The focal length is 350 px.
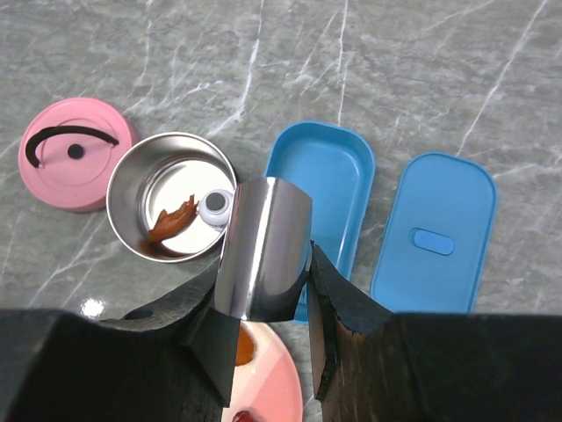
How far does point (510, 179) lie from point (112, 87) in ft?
1.493

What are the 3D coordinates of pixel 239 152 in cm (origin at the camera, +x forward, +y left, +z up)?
(37.8, 5.3, 6.2)

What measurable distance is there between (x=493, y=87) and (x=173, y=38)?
14.65 inches

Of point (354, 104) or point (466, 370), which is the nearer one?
point (466, 370)

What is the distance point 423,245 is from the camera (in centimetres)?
35.1

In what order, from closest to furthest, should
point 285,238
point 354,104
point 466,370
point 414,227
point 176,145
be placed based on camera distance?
1. point 466,370
2. point 285,238
3. point 176,145
4. point 414,227
5. point 354,104

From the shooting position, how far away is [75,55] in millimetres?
400

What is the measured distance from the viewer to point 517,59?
15.43 inches

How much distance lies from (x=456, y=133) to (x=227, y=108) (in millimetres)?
255

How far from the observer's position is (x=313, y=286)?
0.344 ft

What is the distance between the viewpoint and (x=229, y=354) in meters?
0.098

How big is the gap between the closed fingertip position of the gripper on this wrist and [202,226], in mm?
223

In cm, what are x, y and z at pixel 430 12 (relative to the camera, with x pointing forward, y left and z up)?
(40.3, -16.9, 23.1)

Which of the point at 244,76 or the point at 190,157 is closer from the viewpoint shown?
the point at 190,157

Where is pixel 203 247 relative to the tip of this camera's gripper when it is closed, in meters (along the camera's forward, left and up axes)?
(0.204, 0.081, -0.021)

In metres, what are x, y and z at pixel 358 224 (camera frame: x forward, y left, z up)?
(0.327, -0.067, -0.015)

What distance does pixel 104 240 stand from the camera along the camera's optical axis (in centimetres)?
36.5

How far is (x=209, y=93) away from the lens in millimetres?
390

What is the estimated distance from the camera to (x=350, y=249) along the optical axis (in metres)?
0.335

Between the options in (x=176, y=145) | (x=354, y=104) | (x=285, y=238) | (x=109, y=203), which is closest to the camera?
(x=285, y=238)

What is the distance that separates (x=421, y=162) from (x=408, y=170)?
0.016 meters

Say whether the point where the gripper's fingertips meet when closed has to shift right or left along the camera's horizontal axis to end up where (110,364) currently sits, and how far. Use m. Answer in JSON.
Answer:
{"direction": "left", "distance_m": 0.016}

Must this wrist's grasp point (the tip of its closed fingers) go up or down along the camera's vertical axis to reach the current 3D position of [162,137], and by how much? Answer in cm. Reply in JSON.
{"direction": "up", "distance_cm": 8.3}

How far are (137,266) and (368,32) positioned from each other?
1.206 ft

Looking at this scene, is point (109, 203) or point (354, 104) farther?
point (354, 104)

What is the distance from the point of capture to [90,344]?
0.121ft

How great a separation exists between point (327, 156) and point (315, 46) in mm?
135
